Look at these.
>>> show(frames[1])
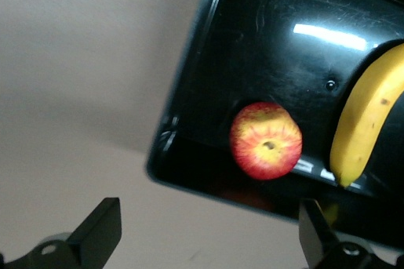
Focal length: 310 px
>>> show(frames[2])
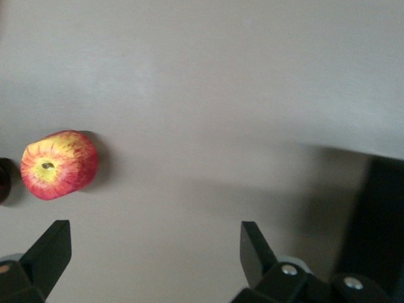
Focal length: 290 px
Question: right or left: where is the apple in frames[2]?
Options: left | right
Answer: left

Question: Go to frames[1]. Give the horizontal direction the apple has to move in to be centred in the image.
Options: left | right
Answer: left

